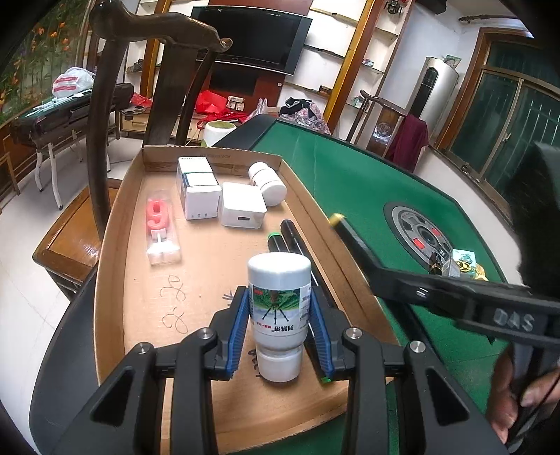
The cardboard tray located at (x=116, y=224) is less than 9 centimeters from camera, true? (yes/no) No.
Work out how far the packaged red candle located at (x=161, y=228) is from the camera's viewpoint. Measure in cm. Approximately 18.1 centimeters.
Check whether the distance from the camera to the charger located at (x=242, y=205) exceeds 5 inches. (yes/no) Yes.
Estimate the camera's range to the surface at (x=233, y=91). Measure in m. Approximately 1.891 meters.
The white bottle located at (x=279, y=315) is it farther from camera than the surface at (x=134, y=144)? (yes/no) No.
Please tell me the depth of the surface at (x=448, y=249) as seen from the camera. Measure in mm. Approximately 365 millimeters.
